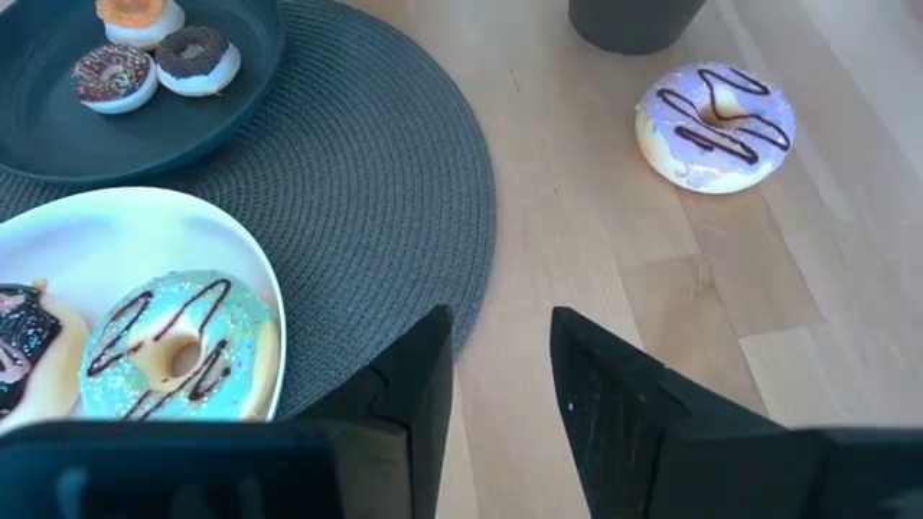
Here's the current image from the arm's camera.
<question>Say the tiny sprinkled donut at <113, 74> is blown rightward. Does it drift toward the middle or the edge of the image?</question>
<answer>the middle</answer>
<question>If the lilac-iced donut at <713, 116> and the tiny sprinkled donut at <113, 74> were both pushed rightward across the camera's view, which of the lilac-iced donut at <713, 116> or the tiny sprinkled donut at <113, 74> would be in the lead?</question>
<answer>the lilac-iced donut</answer>
